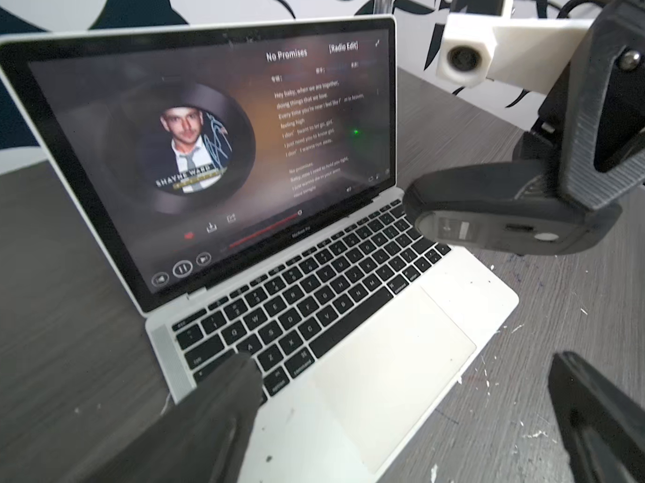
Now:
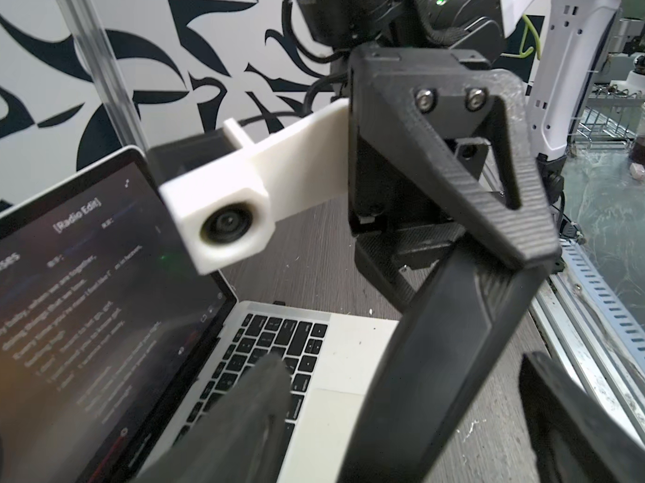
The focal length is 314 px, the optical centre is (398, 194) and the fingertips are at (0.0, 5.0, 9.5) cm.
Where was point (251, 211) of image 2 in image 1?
[478, 60]
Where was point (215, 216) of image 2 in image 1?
[460, 49]
